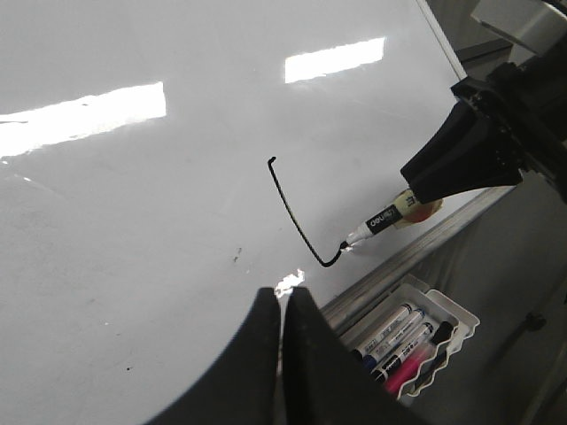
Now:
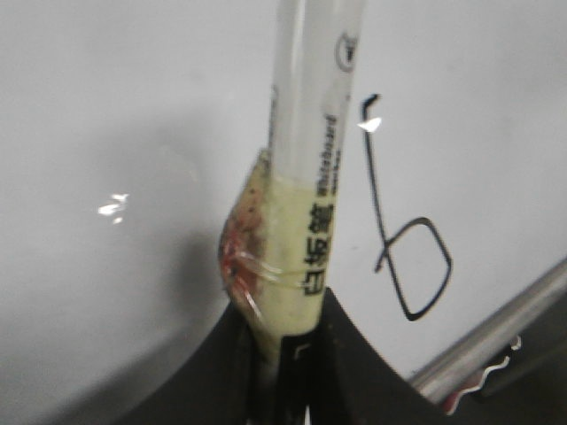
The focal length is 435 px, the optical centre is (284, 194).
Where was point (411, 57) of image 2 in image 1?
[278, 136]
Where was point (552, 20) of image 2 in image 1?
[357, 105]
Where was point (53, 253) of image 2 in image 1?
[140, 236]
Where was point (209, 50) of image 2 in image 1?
[184, 149]
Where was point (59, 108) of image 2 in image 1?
[132, 180]
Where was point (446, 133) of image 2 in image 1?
[311, 167]
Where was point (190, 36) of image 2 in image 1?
[175, 146]
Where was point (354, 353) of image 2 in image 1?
on the gripper
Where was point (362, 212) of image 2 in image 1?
[276, 210]
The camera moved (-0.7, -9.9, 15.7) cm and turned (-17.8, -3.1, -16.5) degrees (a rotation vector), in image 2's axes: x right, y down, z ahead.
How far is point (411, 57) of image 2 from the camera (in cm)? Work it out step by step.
Match in image 1: (278, 136)
Lens distortion: small
Corrected for the turn = (278, 136) rotated by (17.8, 3.1, 16.5) degrees = (341, -6)
Disparity in x = 341 - 411 = -70 px
Pixels from centre = 341 - 284 = 57 px
Depth = (focal length * move right - pixels from centre * move ahead) / disparity = (435 * (-0.7) - 57 * 15.7) / (-70) = (-304.5 - 894.9) / (-70) = -1199.4 / (-70) = 17.1 cm
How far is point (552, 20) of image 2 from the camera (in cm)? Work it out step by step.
Match in image 1: (357, 105)
Lens distortion: small
Corrected for the turn = (357, 105) rotated by (17.8, 3.1, 16.5) degrees = (437, -18)
Disparity in x = 437 - 552 = -115 px
Pixels from centre = 437 - 284 = 153 px
Depth = (focal length * move right - pixels from centre * move ahead) / disparity = (435 * (-0.7) - 153 * 15.7) / (-115) = (-304.5 - 2402.1) / (-115) = -2706.6 / (-115) = 23.5 cm
